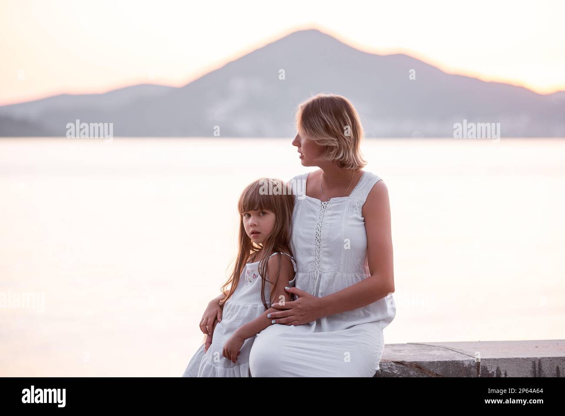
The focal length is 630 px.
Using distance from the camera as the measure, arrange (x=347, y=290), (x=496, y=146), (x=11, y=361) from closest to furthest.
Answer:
(x=347, y=290)
(x=11, y=361)
(x=496, y=146)

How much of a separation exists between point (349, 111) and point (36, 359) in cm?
308

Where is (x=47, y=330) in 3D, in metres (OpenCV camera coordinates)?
(-1.93, 1.00, 5.14)

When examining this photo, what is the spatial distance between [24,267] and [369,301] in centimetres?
589

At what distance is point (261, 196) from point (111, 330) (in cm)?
304

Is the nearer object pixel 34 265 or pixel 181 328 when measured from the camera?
pixel 181 328

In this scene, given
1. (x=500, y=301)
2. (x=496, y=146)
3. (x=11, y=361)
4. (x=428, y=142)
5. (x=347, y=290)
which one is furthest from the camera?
(x=428, y=142)

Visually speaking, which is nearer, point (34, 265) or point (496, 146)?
point (34, 265)

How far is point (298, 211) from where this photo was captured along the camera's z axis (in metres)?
2.77

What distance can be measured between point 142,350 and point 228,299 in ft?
7.38

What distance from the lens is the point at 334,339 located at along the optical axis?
2.46 meters

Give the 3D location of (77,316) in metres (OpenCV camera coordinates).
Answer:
(-1.82, 0.96, 5.55)

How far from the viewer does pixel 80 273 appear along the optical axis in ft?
23.5

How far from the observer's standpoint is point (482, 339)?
16.7 ft

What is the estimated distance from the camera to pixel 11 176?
19.9m

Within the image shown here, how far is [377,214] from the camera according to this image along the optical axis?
2.62 m

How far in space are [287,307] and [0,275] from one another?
5.43 metres

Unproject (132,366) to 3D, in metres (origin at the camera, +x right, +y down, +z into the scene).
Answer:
(-1.04, 1.10, 4.37)

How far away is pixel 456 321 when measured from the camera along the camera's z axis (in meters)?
5.55

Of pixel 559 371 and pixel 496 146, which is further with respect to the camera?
pixel 496 146

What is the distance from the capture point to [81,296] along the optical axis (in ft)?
20.2
